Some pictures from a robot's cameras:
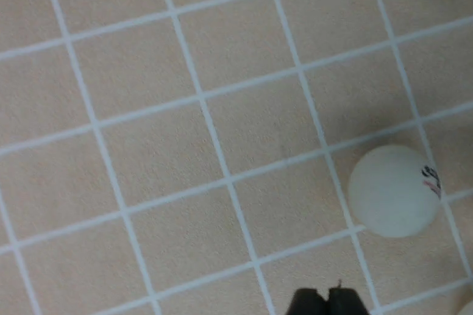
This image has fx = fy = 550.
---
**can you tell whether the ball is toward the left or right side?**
Right

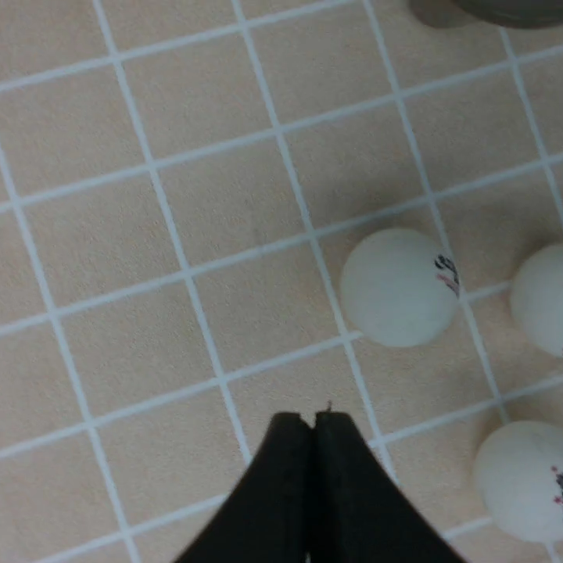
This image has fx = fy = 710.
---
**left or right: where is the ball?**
Right

